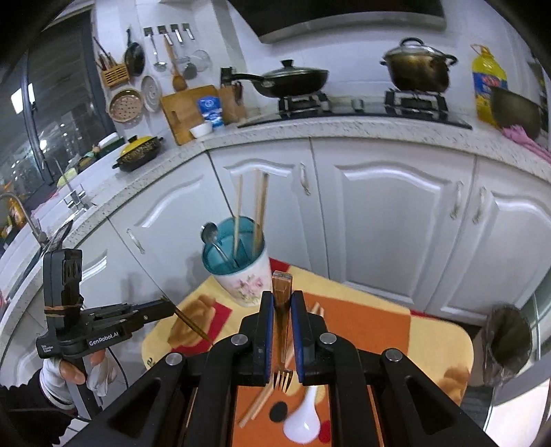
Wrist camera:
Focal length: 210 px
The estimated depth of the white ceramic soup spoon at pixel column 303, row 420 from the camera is 8.6 inches.
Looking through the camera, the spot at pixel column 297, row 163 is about 23.8 inches away.
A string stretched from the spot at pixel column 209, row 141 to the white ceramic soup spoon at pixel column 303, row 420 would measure 33.1 inches.
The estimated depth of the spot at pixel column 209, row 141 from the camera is 27.4 inches.
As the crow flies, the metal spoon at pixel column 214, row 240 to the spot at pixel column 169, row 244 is 17.1 inches.
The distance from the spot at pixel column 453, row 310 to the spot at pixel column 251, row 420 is 31.8 inches.
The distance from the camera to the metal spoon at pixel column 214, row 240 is 15.8 inches.
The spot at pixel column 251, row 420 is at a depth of 9.3 inches.
